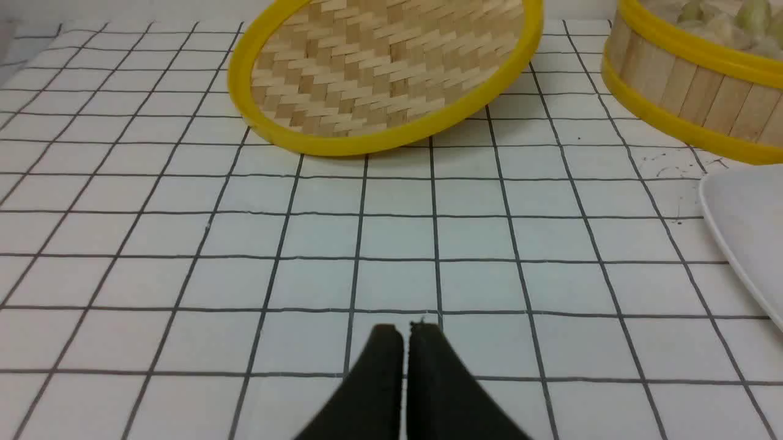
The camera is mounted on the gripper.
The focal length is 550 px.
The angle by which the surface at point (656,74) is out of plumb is 2 degrees.
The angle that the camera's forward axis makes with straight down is 48 degrees.
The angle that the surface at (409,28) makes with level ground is 24 degrees.
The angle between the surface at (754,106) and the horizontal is 87 degrees.
